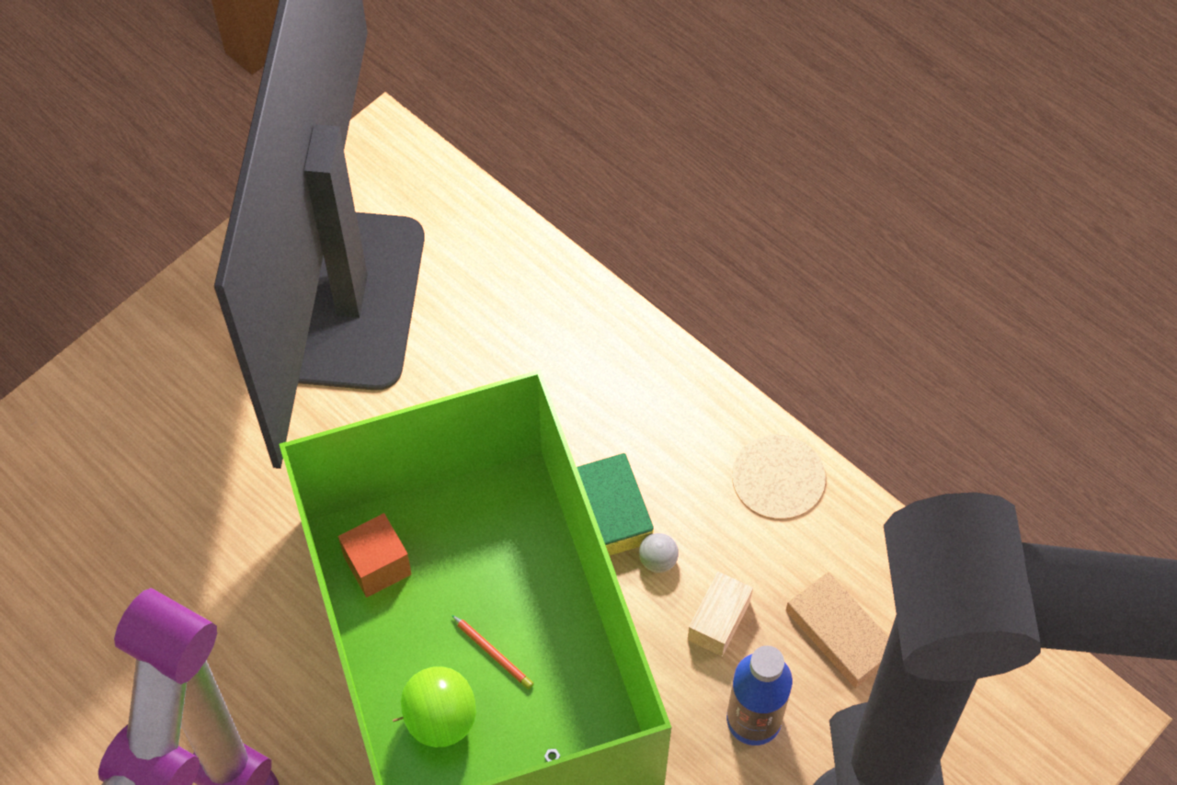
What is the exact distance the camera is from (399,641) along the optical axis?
1.884m

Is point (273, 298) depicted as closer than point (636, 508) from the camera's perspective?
Yes

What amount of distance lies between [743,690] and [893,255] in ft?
4.387

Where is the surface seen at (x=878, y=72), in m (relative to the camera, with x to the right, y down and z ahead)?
(0.475, -0.525, 3.112)

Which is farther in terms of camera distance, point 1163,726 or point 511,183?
point 511,183

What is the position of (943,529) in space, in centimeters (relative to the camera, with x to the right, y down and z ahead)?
(23.3, 9.0, 124.8)

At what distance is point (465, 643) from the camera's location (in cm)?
188.2

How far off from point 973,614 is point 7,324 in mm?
2023

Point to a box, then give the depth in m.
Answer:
(839, 628), 1.868 m

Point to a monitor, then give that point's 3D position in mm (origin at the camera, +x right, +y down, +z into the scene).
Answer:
(310,224), at (-275, -166, 1878)

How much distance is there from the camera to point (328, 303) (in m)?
2.063

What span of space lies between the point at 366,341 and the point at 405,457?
19.5 cm

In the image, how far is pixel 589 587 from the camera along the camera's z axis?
1.911m

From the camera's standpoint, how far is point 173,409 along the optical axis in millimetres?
2012

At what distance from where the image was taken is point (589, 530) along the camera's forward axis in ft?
5.880

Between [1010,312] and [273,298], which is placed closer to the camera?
[273,298]

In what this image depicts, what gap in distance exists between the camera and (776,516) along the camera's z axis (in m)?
1.948

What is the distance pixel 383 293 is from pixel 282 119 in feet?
1.268

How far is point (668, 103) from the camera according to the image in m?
3.081
